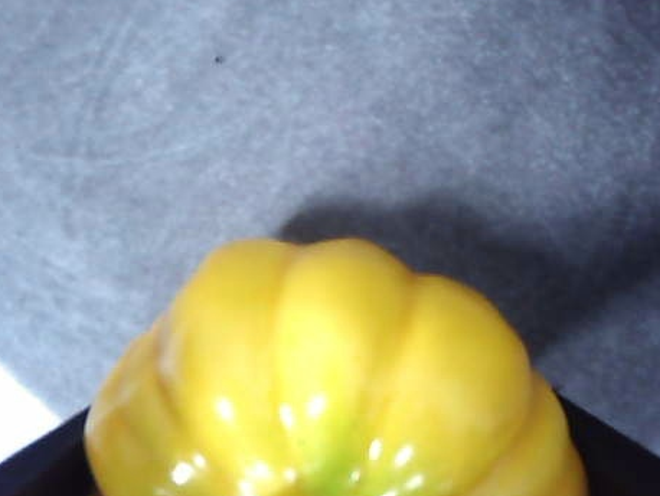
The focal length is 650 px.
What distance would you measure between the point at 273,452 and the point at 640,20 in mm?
96

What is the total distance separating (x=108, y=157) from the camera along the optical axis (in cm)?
13.6

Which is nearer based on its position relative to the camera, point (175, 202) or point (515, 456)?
point (515, 456)

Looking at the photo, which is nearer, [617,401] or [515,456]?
[515,456]

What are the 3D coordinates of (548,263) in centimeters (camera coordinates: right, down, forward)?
(4.2, 0.3, 12.7)

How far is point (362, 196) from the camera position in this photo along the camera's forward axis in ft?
0.426

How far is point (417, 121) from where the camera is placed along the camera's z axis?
12.5cm

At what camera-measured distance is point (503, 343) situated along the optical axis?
0.091 m

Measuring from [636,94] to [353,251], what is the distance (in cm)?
6.2

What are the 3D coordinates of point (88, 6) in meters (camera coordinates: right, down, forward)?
(-0.048, -0.048, 0.130)

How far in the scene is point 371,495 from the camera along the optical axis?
0.080 metres

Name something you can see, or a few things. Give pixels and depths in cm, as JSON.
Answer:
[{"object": "pumpkin", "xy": [336, 395], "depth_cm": 8.2}]

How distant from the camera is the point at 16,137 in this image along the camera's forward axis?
13.9cm

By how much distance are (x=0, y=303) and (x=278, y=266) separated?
86 millimetres

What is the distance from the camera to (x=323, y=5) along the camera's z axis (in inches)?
4.84

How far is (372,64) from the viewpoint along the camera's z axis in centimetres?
12.4

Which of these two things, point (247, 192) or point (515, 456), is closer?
point (515, 456)

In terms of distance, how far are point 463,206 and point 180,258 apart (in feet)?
0.197
